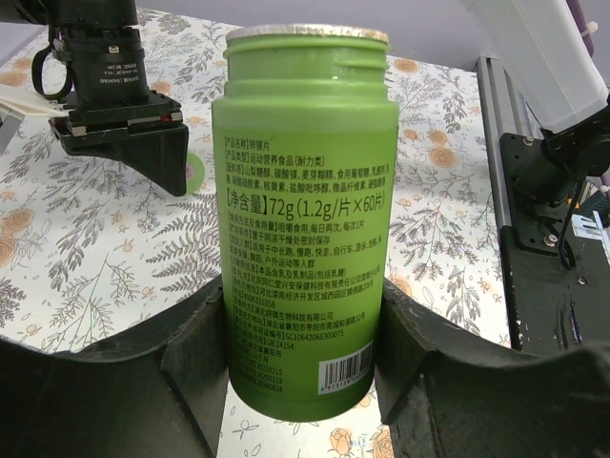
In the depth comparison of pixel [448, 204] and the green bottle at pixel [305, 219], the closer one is the green bottle at pixel [305, 219].
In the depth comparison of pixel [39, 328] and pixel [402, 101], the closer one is pixel [39, 328].
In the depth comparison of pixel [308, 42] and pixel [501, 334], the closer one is pixel [308, 42].
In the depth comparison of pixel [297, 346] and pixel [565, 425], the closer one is pixel [565, 425].
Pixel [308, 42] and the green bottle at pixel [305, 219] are four centimetres apart.
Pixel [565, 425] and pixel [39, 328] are forty centimetres apart.
